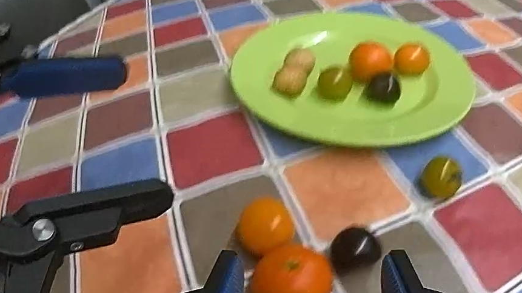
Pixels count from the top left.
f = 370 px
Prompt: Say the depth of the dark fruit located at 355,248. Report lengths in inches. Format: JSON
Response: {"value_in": 7.6}

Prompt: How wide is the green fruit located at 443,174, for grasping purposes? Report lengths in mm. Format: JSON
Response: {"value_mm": 28}

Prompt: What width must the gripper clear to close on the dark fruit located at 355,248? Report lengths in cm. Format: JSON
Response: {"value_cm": 2.8}

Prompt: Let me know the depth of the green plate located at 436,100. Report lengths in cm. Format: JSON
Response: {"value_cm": 29.9}

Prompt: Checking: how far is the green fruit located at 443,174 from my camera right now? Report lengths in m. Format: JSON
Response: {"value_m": 0.229}

